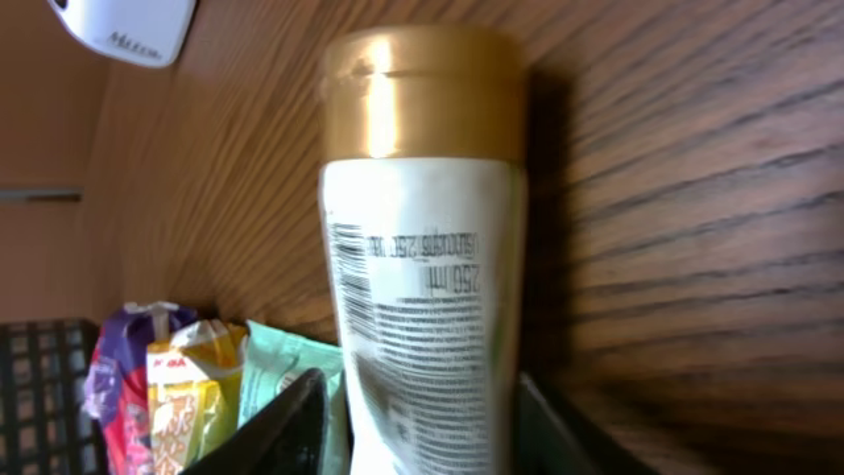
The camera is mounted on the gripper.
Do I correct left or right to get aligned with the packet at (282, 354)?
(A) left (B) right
A
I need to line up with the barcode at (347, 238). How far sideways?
left: 1.4 cm
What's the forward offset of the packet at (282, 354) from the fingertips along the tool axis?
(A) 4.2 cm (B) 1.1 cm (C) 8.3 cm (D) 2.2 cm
C
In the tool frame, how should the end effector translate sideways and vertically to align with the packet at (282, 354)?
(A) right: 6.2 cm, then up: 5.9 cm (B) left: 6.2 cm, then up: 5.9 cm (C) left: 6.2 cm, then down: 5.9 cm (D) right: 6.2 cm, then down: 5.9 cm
C
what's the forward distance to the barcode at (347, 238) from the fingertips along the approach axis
0.9 cm
